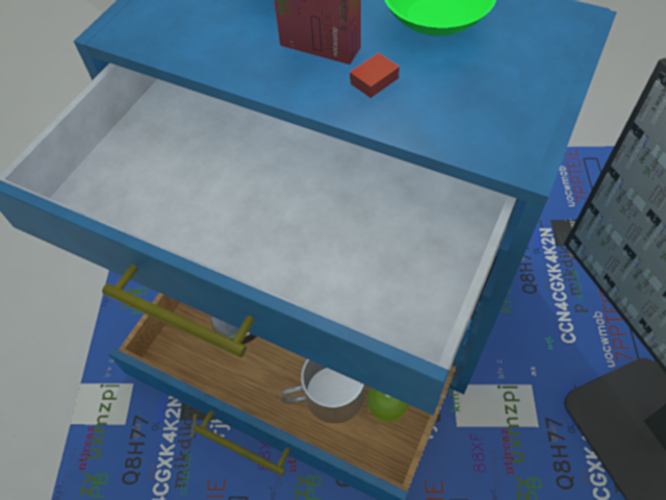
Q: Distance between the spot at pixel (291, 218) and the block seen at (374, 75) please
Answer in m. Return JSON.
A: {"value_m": 0.165}
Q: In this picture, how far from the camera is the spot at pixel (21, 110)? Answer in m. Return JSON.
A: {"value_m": 2.270}
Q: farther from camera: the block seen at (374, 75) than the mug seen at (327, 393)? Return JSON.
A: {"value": false}
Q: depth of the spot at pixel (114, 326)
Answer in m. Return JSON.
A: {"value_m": 1.019}
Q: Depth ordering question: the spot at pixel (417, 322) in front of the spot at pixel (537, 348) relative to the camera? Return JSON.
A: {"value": true}
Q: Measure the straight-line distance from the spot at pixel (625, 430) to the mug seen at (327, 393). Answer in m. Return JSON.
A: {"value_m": 0.441}
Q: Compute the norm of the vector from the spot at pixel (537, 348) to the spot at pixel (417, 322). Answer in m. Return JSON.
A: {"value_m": 0.489}
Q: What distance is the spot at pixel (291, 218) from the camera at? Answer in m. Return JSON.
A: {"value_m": 0.629}
